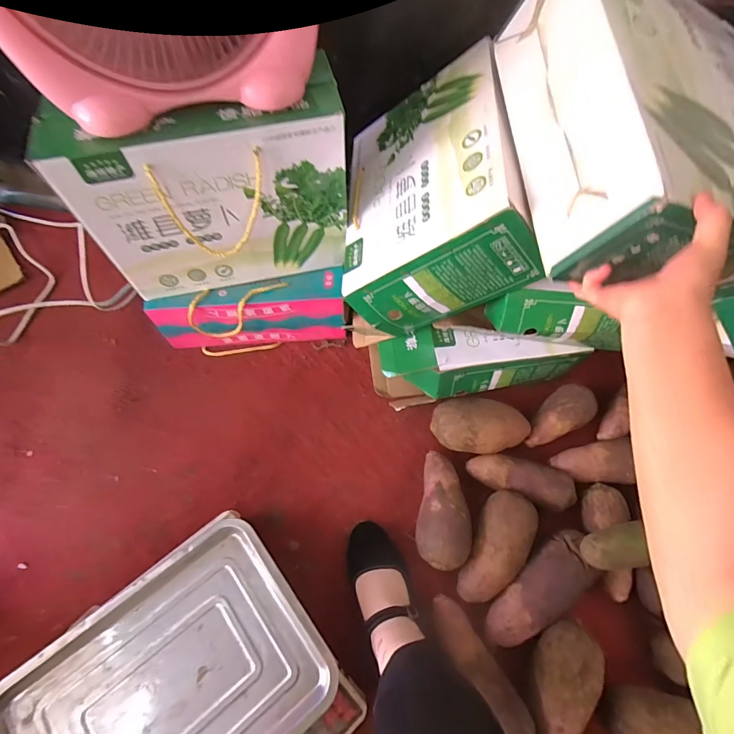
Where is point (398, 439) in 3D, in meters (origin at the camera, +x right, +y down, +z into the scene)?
(0.057, 0.129, 0.740)

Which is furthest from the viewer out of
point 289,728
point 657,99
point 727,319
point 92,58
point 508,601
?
point 508,601

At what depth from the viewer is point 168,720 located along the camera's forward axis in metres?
0.49

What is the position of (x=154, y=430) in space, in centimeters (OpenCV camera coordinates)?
(-37.5, 11.3, 73.3)

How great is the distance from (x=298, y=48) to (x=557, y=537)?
74.5cm

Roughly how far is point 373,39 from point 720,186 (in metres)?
0.56

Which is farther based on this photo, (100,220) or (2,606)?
(2,606)

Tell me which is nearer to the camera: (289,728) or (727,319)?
(289,728)

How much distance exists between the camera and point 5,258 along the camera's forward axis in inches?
34.70

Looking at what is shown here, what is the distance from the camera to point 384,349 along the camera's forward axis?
0.70 m

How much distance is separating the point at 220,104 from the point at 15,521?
711 millimetres

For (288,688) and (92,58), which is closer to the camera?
(92,58)

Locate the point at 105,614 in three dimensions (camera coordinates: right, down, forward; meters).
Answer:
(-0.327, 0.309, 0.517)

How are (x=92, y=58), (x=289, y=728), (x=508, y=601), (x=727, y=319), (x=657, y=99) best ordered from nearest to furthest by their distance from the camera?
(x=657, y=99), (x=92, y=58), (x=289, y=728), (x=727, y=319), (x=508, y=601)

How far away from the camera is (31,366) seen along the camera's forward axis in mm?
776

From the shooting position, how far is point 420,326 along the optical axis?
2.306 feet

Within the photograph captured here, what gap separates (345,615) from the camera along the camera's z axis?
24.24 inches

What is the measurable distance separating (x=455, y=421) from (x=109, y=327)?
26.94 inches

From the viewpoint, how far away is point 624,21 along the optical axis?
400mm

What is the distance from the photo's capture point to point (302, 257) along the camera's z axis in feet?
2.27

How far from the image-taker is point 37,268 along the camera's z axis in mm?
868

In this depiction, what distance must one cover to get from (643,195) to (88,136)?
57.5cm

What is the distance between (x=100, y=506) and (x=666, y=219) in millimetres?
845
